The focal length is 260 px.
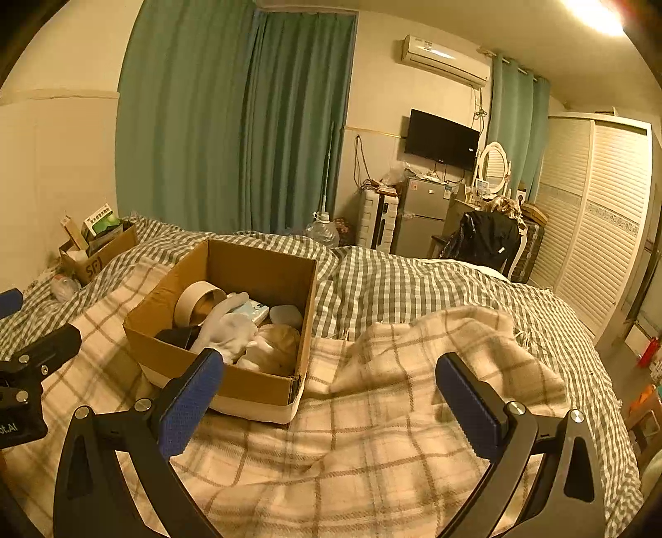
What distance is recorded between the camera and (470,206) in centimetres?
190.0

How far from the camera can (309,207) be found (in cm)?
235.9

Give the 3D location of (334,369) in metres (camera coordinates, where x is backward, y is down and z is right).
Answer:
(-0.326, 0.123, 0.005)

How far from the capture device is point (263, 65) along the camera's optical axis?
1.693m

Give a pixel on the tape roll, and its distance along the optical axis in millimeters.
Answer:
[192, 305], 283 millimeters

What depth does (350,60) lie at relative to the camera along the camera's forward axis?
5.467ft

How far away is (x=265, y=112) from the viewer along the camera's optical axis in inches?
75.99

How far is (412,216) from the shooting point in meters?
1.943

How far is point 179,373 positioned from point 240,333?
0.333 feet

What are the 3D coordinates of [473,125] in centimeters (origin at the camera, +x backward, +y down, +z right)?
(-188.7, -149.5, 140.6)

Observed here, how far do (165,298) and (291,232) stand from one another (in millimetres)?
2048

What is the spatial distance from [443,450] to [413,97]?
99.50 inches

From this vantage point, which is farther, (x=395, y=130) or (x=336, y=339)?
(x=395, y=130)

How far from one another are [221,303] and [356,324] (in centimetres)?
21.0

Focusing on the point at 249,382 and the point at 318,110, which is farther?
the point at 318,110

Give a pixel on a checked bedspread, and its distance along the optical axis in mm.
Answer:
(414,282), 445 mm

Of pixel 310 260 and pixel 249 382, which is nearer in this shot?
pixel 249 382

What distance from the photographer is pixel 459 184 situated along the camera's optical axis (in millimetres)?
2093

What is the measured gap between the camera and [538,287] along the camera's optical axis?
1976 millimetres

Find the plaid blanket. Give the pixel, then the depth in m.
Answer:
(372, 435), 0.216 m
